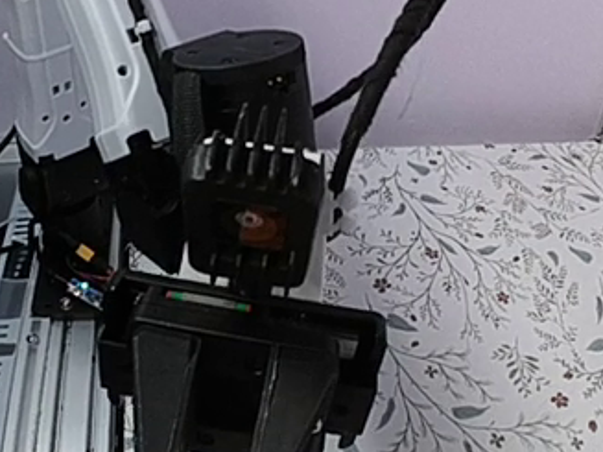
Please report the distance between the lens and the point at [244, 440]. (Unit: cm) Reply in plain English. Its depth is about 22 centimeters.
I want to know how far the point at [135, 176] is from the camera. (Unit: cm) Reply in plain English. 31 centimeters or so.
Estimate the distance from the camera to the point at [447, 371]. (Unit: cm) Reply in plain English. The depth is 55 centimeters.
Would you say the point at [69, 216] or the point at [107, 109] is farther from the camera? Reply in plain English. Farther: the point at [69, 216]
